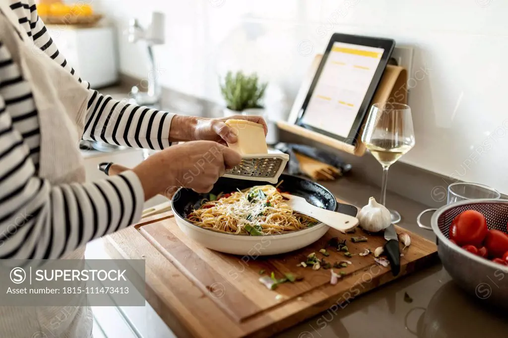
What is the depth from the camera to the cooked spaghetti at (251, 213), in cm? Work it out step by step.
Opposite edges: (190, 222), (300, 213)
Actual size across the line of sight ≈ 24.0 cm
Apparent size = √((300 − 190)² + (222 − 213)²) = 110 px
Focal length ≈ 460 px
Depth = focal length × actual size / apparent size = 460 × 24.0 / 110 = 100.4 cm
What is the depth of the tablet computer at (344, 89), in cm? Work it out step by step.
Opposite edges: (364, 35), (324, 135)
Actual size across the line of sight ≈ 30.5 cm
Apparent size = √((364 − 324)² + (135 − 35)²) = 108 px
Depth = focal length × actual size / apparent size = 460 × 30.5 / 108 = 129.9 cm
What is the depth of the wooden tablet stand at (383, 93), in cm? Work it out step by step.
Opposite edges: (308, 69), (404, 102)
Actual size across the line of sight ≈ 27.3 cm
Apparent size = √((404 − 308)² + (102 − 69)²) = 102 px
Depth = focal length × actual size / apparent size = 460 × 27.3 / 102 = 123.1 cm
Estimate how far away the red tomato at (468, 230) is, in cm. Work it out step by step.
Opposite edges: (449, 228), (487, 228)
Actual size across the line of sight ≈ 7.0 cm
Apparent size = 487 − 449 = 38 px
Depth = focal length × actual size / apparent size = 460 × 7.0 / 38 = 84.7 cm
